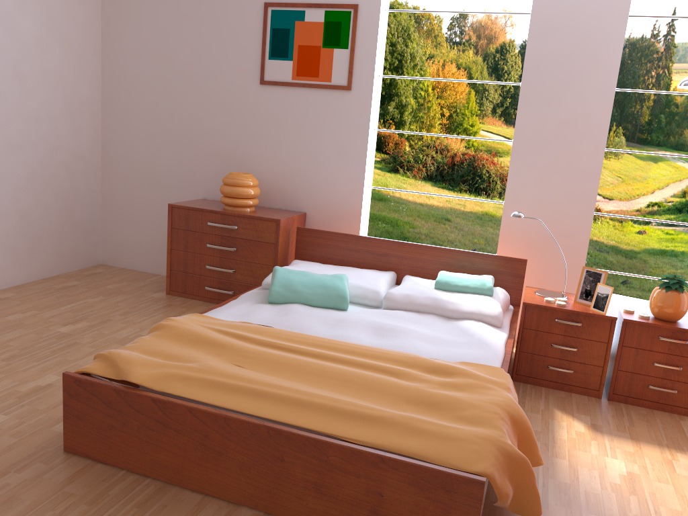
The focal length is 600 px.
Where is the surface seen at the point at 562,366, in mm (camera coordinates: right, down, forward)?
(1093, 544, 2987)

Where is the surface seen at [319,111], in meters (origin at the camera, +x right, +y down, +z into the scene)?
(-0.16, -0.96, 3.90)

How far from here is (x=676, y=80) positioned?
4.88 meters

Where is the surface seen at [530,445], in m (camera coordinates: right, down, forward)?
(0.63, 0.64, 2.02)

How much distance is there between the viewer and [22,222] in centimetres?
392

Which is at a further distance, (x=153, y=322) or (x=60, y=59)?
(x=60, y=59)

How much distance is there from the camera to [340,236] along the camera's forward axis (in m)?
3.73

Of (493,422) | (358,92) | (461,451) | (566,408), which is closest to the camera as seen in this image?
(461,451)

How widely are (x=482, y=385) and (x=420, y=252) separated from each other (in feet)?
5.05

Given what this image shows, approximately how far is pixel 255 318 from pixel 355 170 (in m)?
1.50

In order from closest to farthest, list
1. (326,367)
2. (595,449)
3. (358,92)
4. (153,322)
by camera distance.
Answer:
1. (326,367)
2. (595,449)
3. (153,322)
4. (358,92)

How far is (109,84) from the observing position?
4380 mm

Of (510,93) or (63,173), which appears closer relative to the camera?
(63,173)

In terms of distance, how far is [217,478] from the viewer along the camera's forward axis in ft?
6.22

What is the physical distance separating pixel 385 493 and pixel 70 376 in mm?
1126

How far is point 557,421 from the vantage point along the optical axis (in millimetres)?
2664

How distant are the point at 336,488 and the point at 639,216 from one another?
439 cm

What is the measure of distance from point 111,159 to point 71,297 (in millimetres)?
1216

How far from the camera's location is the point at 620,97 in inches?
201

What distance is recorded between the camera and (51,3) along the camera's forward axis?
3875mm

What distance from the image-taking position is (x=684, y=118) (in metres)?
4.89

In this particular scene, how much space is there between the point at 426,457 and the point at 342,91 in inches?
106

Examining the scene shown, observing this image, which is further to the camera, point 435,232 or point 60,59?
point 435,232
